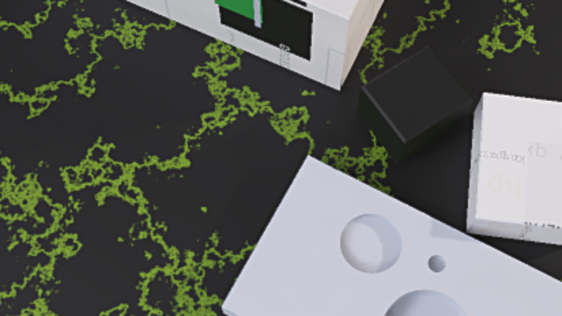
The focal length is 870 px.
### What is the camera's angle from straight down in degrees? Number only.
22

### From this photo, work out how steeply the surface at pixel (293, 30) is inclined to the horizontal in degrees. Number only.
90

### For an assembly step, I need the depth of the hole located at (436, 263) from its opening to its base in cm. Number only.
0.4

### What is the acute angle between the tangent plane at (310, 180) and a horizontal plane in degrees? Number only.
0

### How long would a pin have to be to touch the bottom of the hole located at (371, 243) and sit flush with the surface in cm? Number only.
0.4

